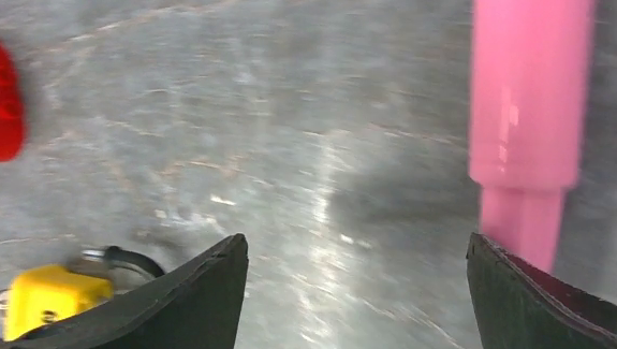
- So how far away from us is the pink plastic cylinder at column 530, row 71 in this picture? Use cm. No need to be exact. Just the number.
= 13
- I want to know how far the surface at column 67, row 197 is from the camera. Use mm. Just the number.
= 241
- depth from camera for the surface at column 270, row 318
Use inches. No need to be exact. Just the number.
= 8
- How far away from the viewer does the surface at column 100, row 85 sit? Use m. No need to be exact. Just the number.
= 0.22
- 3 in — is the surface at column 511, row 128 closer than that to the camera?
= nope
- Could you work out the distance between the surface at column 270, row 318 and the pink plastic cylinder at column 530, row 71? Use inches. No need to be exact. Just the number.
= 6
